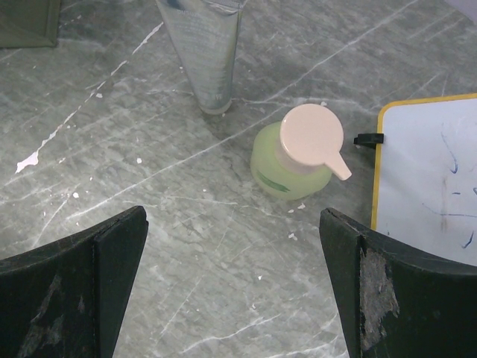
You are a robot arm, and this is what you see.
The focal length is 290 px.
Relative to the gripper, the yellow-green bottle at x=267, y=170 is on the right.
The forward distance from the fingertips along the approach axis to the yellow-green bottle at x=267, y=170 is 0.103 metres.
